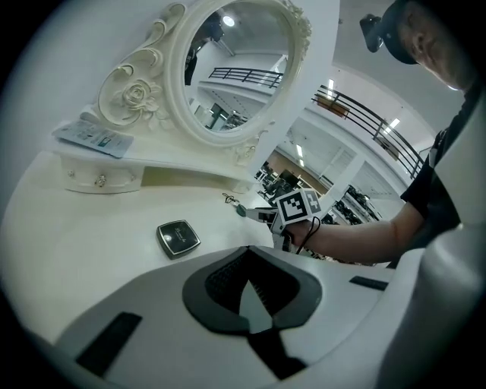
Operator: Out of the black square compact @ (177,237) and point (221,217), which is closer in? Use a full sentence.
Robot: Depth-wise, of the black square compact @ (177,237) and point (221,217), the nearer is the black square compact @ (177,237).
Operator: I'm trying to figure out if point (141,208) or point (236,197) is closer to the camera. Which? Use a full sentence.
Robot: Out of point (141,208) and point (236,197), closest to the camera is point (141,208).
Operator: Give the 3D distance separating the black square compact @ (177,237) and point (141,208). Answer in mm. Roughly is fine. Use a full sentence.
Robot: From the black square compact @ (177,237) to point (141,208) it is 105 mm.
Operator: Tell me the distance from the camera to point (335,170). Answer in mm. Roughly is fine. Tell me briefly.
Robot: The camera sees point (335,170) at a depth of 3330 mm.
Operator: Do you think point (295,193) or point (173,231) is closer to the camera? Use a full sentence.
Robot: Between point (295,193) and point (173,231), the lens is nearest to point (173,231).
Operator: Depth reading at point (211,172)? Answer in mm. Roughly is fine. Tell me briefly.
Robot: The depth of point (211,172) is 350 mm.
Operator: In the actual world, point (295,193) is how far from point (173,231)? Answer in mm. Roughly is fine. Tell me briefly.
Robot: The distance of point (295,193) from point (173,231) is about 255 mm.
